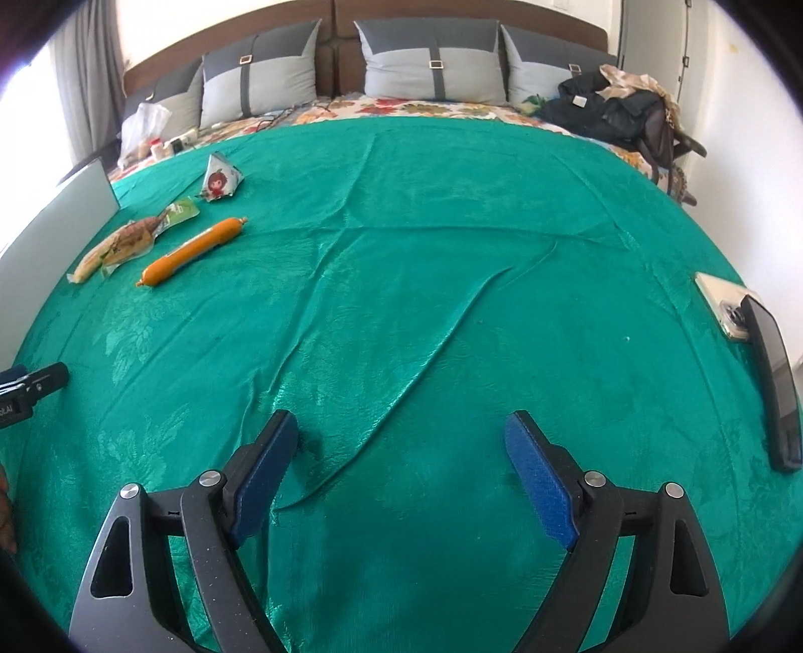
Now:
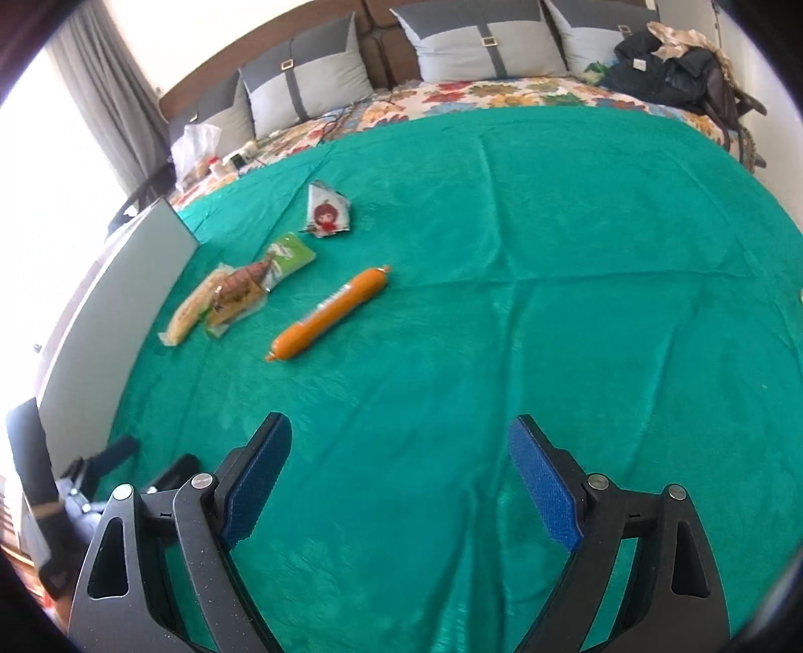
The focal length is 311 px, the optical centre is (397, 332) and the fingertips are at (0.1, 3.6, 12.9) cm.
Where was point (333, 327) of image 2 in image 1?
[190, 262]
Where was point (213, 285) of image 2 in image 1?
[117, 234]
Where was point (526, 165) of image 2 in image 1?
[403, 155]
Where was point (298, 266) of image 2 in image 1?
[183, 219]
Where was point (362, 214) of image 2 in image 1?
[248, 186]
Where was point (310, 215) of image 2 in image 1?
[205, 182]
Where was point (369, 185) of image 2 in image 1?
[264, 166]
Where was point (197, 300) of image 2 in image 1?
[103, 246]
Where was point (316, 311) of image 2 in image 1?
[180, 247]
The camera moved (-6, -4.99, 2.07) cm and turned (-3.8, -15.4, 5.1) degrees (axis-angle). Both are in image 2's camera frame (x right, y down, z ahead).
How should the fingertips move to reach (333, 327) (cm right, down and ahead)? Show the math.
Same point in image 1: (190, 262)
Lens distortion: too large to triangulate
Depth by eye ≈ 19.9 cm
Right of the camera = (x - centre x) * depth / focal length = (333 - 397) * 19.9 / 311 = -4.1 cm
Down from the camera = (y - centre y) * depth / focal length = (327 - 332) * 19.9 / 311 = -0.3 cm
Offset = (right, down, depth) - fingertips = (-4.1, -0.3, 19.9) - (0.1, 3.6, 12.9) = (-4.2, -3.9, 7.0) cm
If I closed now, would that point be between the fingertips? no
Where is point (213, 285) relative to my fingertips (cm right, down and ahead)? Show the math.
Same point in image 1: (117, 234)
Lens distortion: too large to triangulate
Depth by eye ≈ 26.4 cm
Right of the camera ≈ -18.1 cm
Down from the camera ≈ -4.6 cm
Offset = (right, down, depth) - fingertips = (-18.1, -4.6, 26.4) - (0.1, 3.6, 12.9) = (-18.2, -8.2, 13.5) cm
If I closed now, would that point be between the fingertips? no
